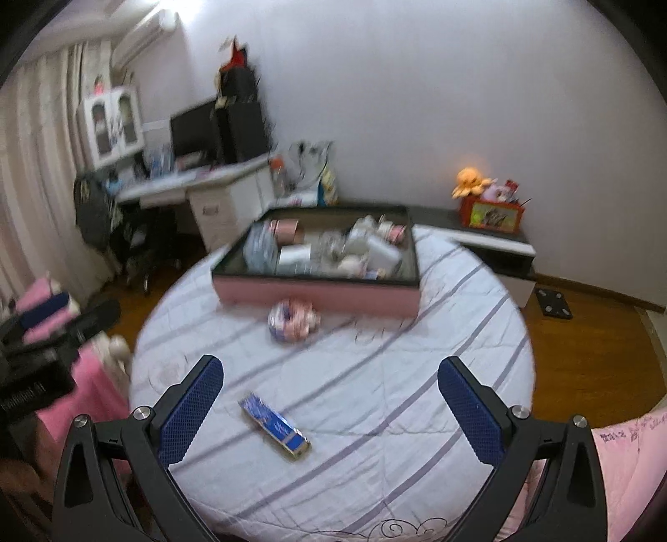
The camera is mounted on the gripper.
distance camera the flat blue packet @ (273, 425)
About 20.1 cm.
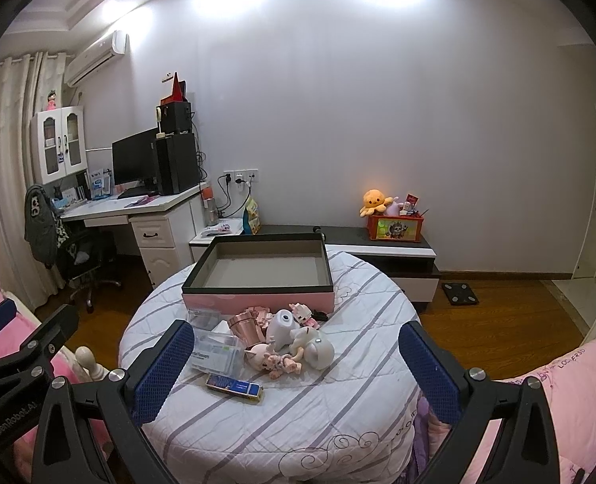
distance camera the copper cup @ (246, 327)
About 33.8 cm.
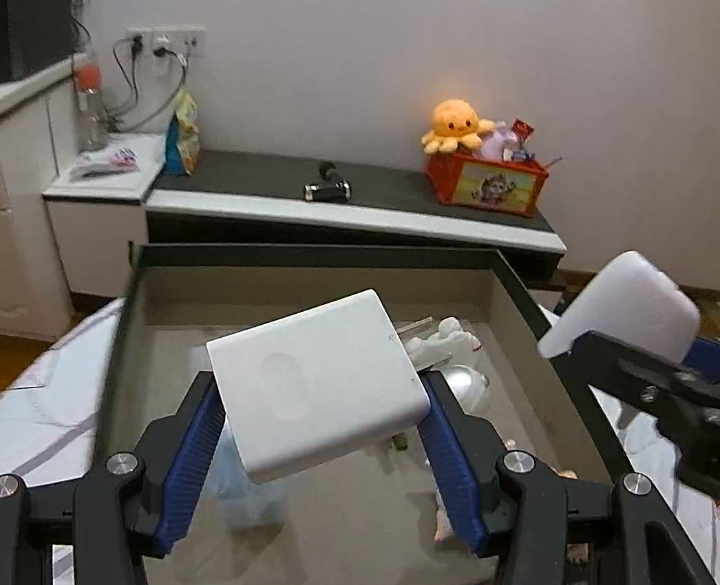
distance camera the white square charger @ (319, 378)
About 10.0 cm.
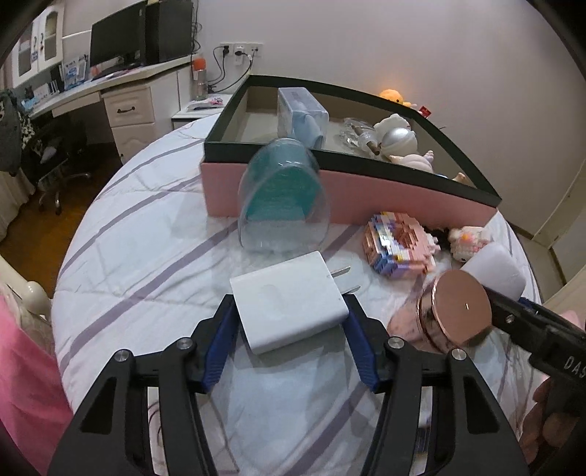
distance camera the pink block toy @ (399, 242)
About 14.2 cm.
